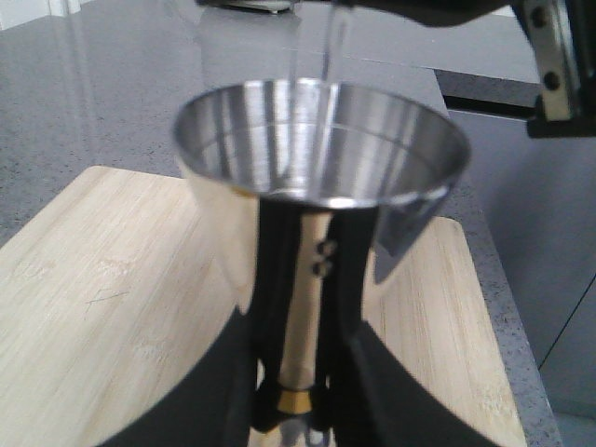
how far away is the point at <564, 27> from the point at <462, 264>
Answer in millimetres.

209 mm

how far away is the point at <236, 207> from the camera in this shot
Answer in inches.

3.1 in

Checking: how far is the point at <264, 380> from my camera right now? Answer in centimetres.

8.1 cm

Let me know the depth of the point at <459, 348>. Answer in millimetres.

236 mm

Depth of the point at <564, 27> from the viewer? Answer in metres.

0.105 m

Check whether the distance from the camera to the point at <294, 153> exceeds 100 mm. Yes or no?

yes

